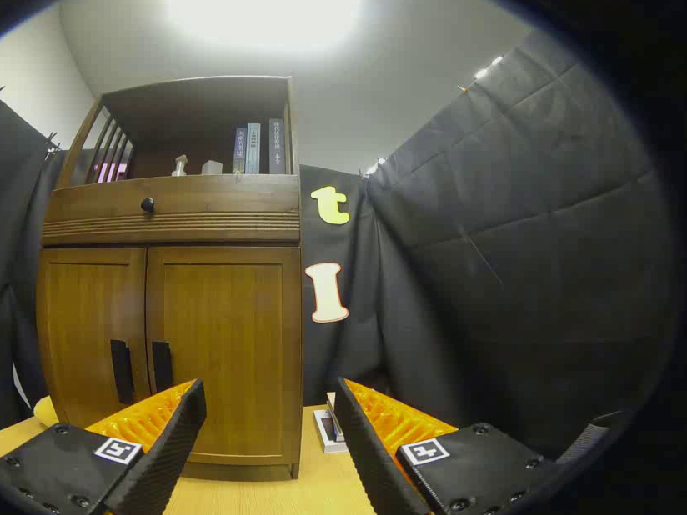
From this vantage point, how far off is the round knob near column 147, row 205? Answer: 37.3 cm
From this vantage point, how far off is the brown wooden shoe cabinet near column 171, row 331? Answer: 36.6 cm
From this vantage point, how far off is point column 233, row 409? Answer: 37.8 cm
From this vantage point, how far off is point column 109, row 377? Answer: 29.9 cm
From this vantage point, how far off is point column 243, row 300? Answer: 41.8 cm
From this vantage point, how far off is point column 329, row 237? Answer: 136.9 cm
